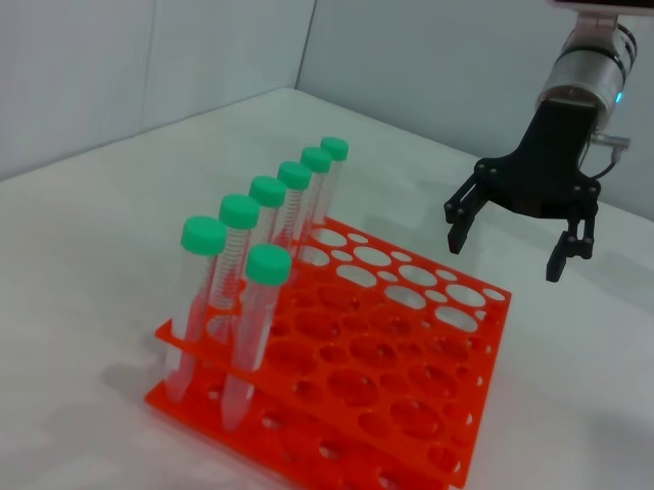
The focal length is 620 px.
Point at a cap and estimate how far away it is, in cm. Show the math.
Pixel: (205, 234)
Edge pixels: (183, 232), (225, 239)
Size in pixels = √((225 - 183)² + (239 - 232)²) = 43 px
Physical size ≈ 2.0 cm
Depth = focal length · physical size / size in pixels = 620 · 2.0 / 43 = 28.8 cm
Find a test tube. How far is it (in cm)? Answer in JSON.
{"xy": [269, 260], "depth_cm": 29.1}
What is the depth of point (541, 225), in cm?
74.0
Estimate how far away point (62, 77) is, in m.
0.534
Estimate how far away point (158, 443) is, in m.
0.330
